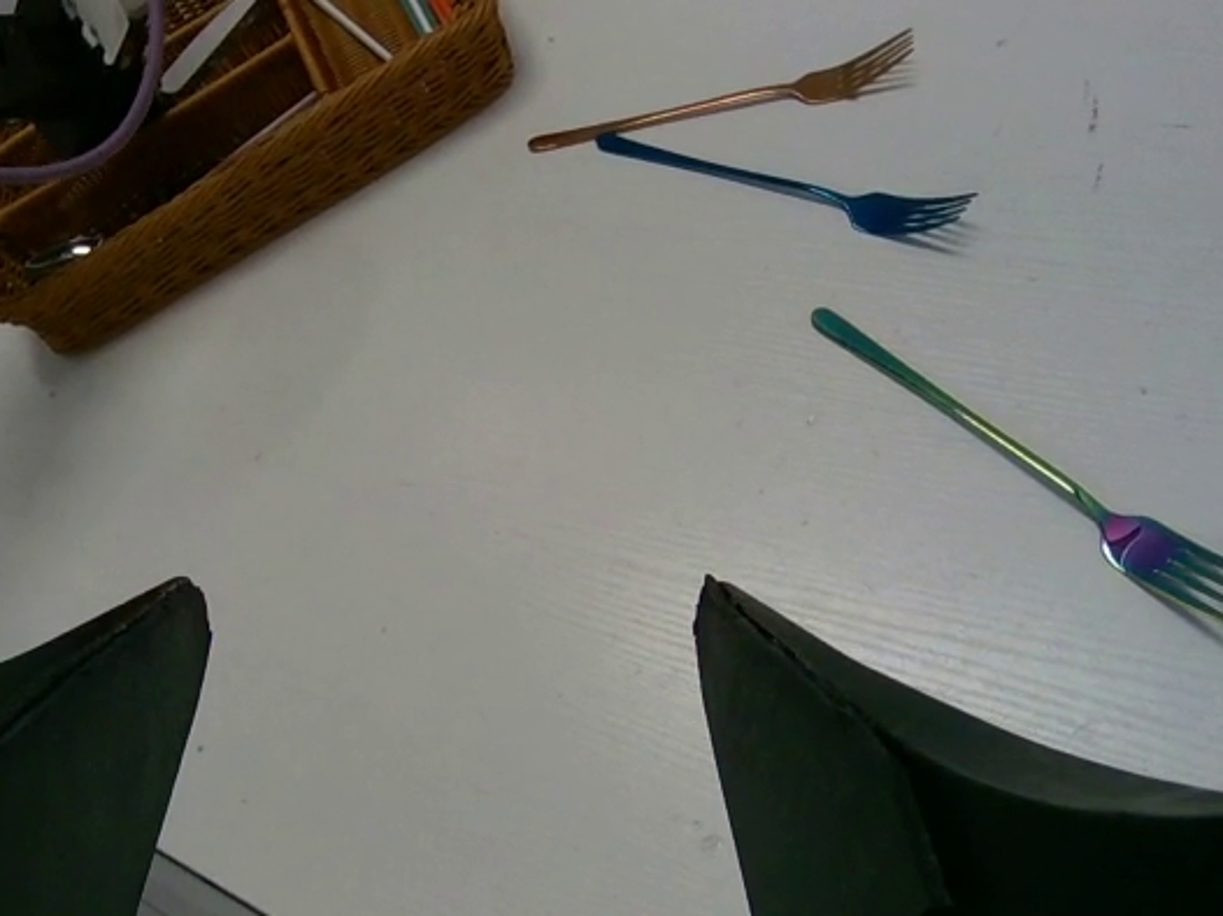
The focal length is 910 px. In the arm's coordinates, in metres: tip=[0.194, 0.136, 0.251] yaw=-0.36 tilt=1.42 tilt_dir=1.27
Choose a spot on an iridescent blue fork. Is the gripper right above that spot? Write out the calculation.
Iridescent blue fork: at (1147, 552)
Going straight down, the gripper lands at: (708, 834)
Error right in the image ≈ 0.169 m
Error up in the image ≈ 0.086 m
Image right, in the arm's axes = (cos(yaw), sin(yaw)) = (cos(-0.36), sin(-0.36)) = (0.936, -0.352)
Image up, in the arm's axes = (-sin(yaw), cos(yaw)) = (0.352, 0.936)
Move = error right × image right + error up × image up = 0.169 × (0.936, -0.352) + 0.086 × (0.352, 0.936) = (0.188, 0.021) m
Target = tip + move = (0.194, 0.136) + (0.188, 0.021) = (0.382, 0.157) m
Distance to move = √(0.188² + 0.021²) = 0.189 m
Lined up (within 0.02 m)? 0.189 ≥ 0.02, so no
